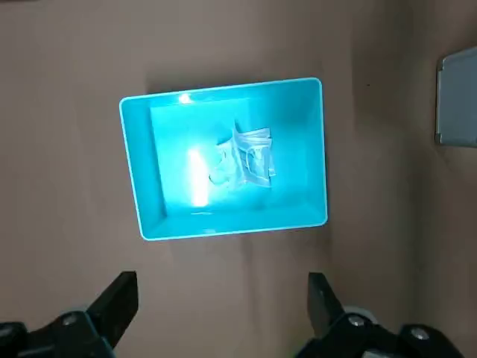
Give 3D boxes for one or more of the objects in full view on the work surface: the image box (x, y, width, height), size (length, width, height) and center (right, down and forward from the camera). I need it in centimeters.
- blue plastic tray: [119, 78, 208, 162], [33.0, 25.4, 8.3], [-2.1, -3.3, 53.2] cm

